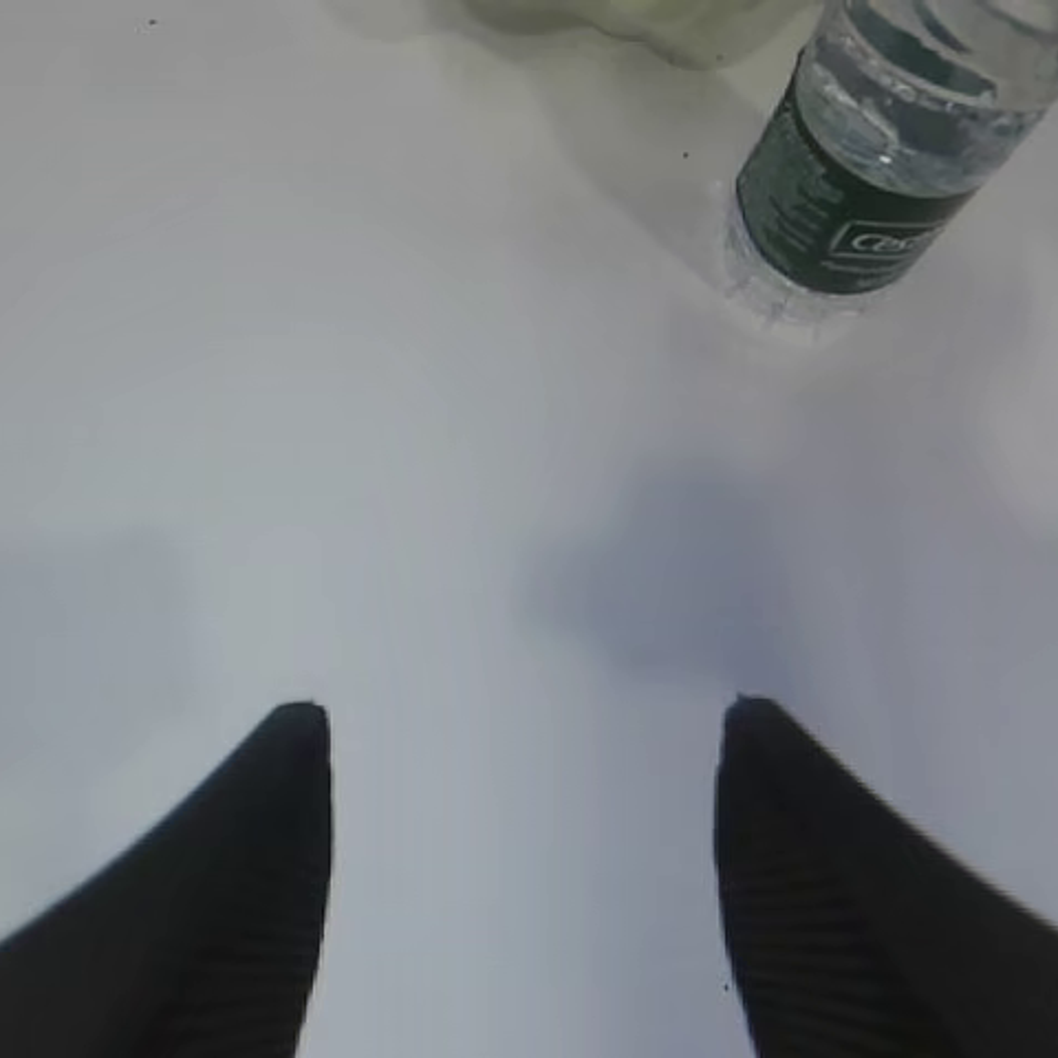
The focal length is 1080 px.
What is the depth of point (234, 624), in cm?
31.2
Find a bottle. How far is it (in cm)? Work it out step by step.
Pixel: (913, 98)
Opposite edges: (804, 51), (970, 192)
Size in pixels = sqrt((970 - 804)**2 + (192 - 51)**2) = 218 px
Real size ~ 5.6 cm
Distance from the camera = focal length * real size / size in pixels = 1080 * 5.6 / 218 = 27.7 cm
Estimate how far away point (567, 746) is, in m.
0.309
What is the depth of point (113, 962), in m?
0.072
